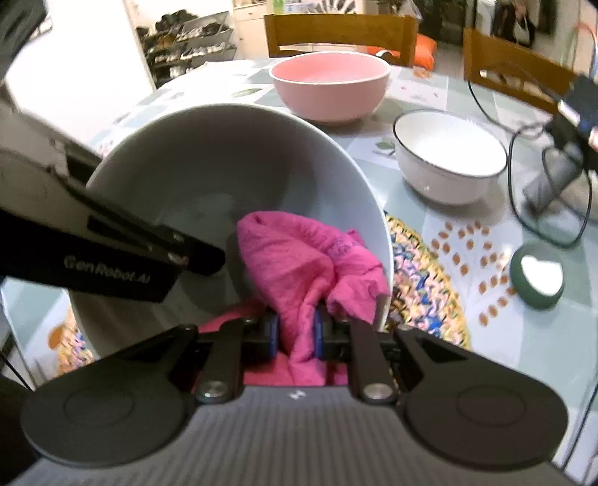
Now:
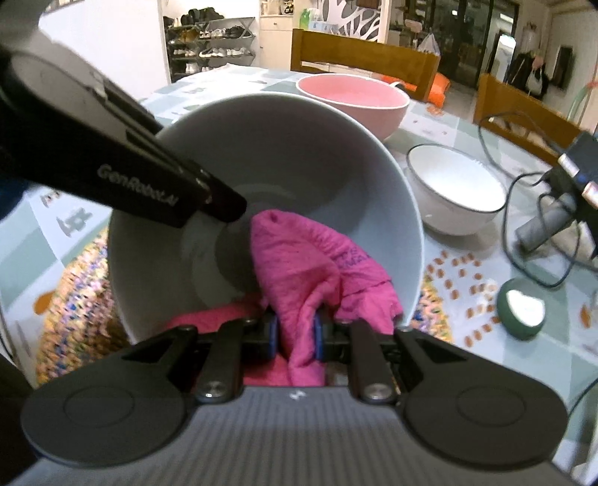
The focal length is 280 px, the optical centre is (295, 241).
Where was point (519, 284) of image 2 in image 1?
[532, 249]
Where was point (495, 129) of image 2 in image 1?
[488, 84]
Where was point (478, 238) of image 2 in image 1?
[483, 202]
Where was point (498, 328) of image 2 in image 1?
[514, 300]
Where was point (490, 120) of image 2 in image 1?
[483, 75]
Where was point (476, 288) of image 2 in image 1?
[487, 258]
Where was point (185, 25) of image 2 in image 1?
[161, 31]
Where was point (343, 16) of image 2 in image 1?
out of view
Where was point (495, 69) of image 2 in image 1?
[479, 24]
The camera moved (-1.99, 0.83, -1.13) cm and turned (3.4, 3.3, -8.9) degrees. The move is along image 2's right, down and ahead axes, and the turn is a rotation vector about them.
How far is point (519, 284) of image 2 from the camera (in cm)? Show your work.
In image 1: (532, 249)
Lens distortion: too large to triangulate
Estimated depth ≈ 19.6 cm
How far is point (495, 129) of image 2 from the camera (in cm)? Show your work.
In image 1: (488, 84)
Lens distortion: too large to triangulate
Estimated depth ≈ 52.4 cm
